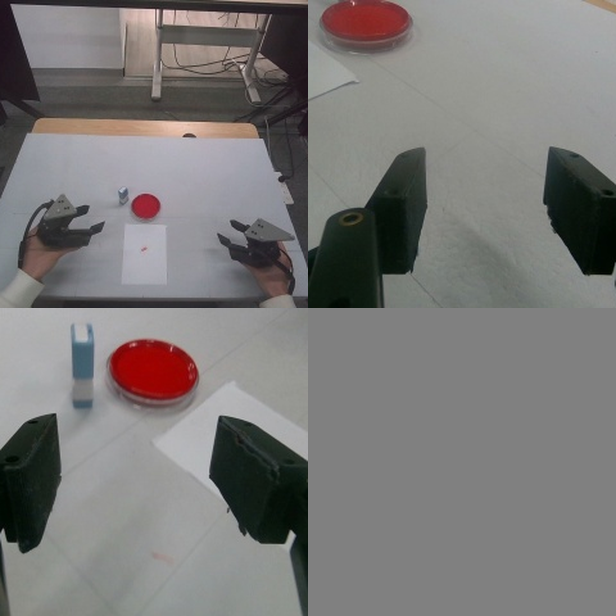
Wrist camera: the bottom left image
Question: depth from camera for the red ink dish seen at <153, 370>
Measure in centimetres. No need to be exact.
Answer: 24 cm

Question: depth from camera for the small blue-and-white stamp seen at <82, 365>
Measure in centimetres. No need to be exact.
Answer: 19 cm

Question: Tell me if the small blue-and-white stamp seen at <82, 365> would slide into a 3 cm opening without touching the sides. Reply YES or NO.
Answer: YES

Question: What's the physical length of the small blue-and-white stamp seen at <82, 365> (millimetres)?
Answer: 60 mm

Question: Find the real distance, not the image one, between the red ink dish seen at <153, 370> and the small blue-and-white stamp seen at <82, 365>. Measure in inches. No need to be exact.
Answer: 3 in

